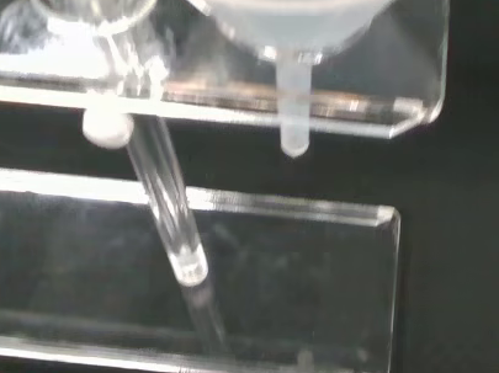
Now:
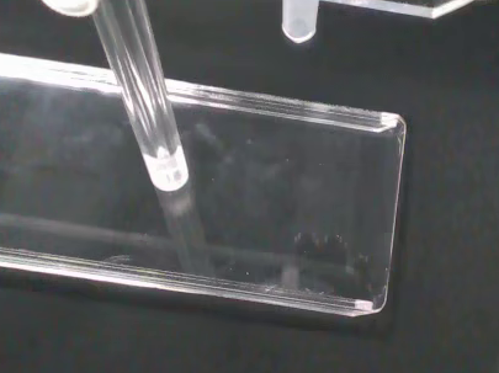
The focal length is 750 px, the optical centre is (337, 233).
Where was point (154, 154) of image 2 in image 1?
[178, 253]
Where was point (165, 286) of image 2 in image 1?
[189, 369]
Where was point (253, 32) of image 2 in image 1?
[261, 143]
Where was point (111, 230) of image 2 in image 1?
[141, 323]
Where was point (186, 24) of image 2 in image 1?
[203, 139]
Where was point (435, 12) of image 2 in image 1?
[391, 133]
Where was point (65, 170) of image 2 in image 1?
[100, 272]
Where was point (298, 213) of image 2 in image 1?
[307, 299]
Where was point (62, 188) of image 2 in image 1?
[97, 289]
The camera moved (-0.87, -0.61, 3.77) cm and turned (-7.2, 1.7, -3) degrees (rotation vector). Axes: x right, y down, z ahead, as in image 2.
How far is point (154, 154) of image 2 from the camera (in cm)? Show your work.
Same point in image 1: (178, 253)
Lens distortion: small
Corrected for the turn = (178, 253) rotated by (7.2, -1.7, 3) degrees = (155, 149)
Shift in y = 149 - 154 = -5 px, too small to triangulate
Depth by eye ≈ 29.7 cm
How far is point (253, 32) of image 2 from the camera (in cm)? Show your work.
Same point in image 1: (261, 143)
Lens distortion: small
Corrected for the turn = (261, 143) rotated by (7.2, -1.7, 3) degrees = (244, 40)
Shift in x = 244 - 253 = -9 px, too small to triangulate
Depth by eye ≈ 36.5 cm
